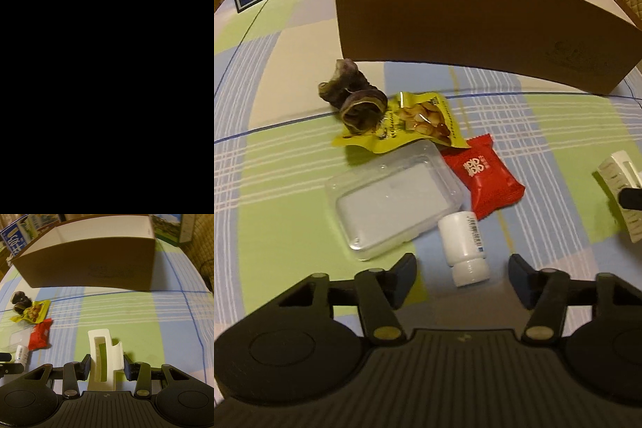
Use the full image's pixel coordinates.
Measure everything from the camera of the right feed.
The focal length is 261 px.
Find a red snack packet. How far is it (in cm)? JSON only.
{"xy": [483, 176], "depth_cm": 19.1}
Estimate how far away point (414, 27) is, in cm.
20.4
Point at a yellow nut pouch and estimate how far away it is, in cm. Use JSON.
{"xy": [408, 124], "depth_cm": 20.3}
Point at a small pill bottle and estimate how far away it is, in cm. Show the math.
Location: (465, 250)
Endpoints: (454, 212), (472, 284)
Size in the image = sqrt((472 - 454)^2 + (284 - 212)^2) = 74 px
Physical size ≈ 4.8 cm
Distance = focal length * physical size / size in the image = 261 * 4.8 / 74 = 16.9 cm
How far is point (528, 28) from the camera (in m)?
0.210
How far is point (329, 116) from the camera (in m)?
0.205
